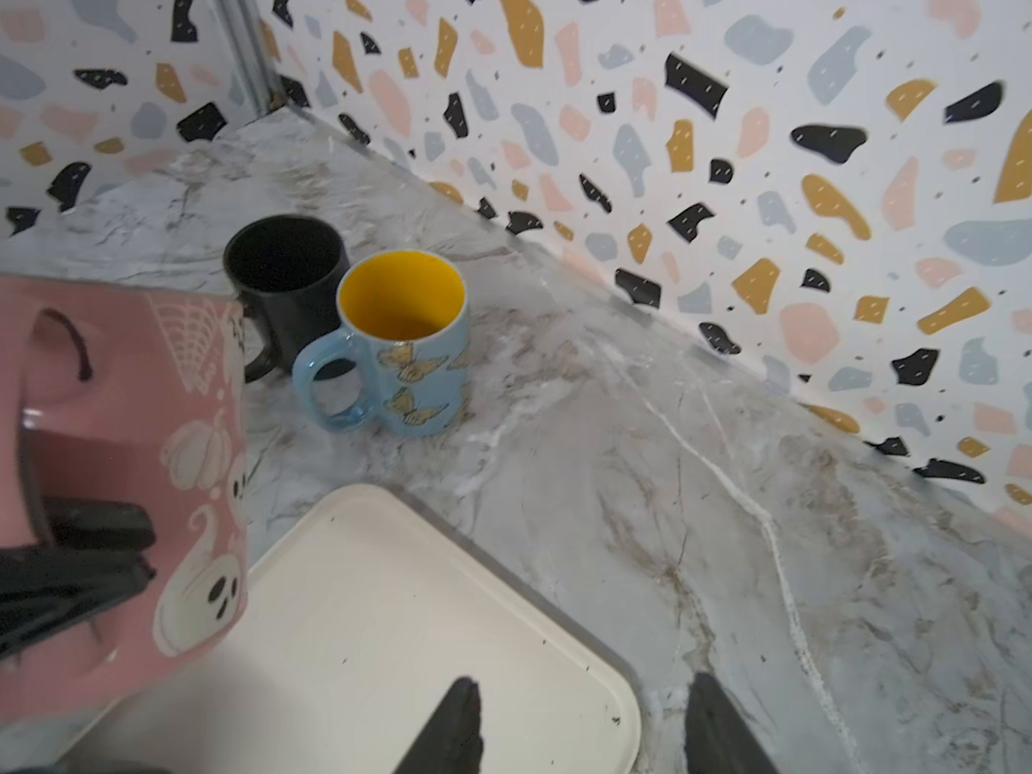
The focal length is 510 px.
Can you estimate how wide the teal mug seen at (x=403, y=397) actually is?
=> The span of the teal mug seen at (x=403, y=397) from edge to edge is 99mm.
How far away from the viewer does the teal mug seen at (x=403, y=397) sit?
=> The distance between the lens and the teal mug seen at (x=403, y=397) is 367mm.
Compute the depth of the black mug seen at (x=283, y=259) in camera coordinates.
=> The distance between the lens and the black mug seen at (x=283, y=259) is 411mm.
